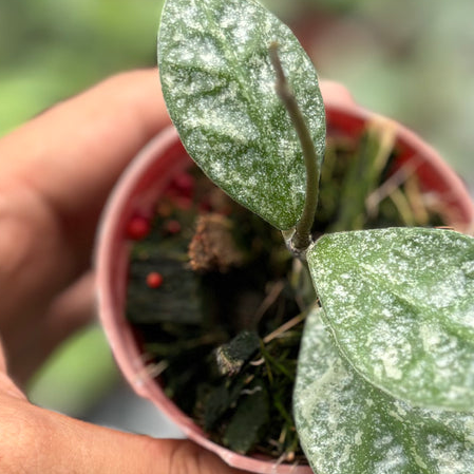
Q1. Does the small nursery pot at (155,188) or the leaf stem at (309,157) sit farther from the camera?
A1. the small nursery pot

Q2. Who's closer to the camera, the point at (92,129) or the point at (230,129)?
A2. the point at (230,129)

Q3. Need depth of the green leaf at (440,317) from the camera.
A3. 8.2 inches

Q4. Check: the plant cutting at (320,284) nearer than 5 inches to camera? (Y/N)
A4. N

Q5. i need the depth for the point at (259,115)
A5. 9.1 inches

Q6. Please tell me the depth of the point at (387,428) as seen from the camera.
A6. 9.2 inches

